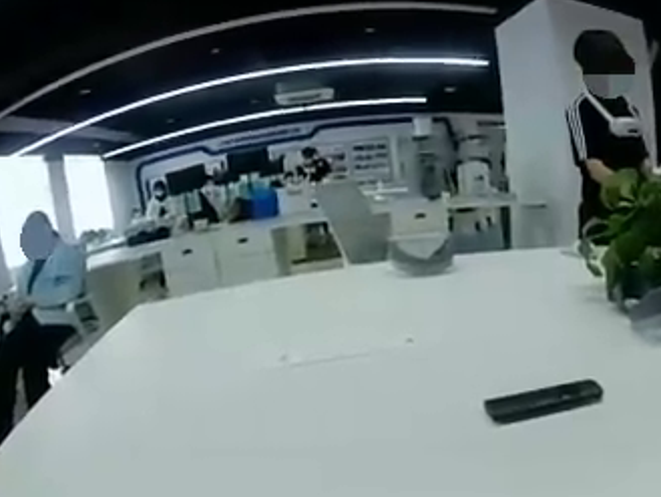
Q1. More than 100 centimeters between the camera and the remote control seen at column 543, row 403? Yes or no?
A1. no

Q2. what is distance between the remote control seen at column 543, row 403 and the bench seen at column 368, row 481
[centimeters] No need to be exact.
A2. 22

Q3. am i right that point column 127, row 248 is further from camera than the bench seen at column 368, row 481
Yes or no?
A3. yes

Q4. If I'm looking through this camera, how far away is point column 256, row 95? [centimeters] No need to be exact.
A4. 544

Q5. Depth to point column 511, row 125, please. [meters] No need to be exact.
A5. 3.19

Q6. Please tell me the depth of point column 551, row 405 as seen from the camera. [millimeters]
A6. 408

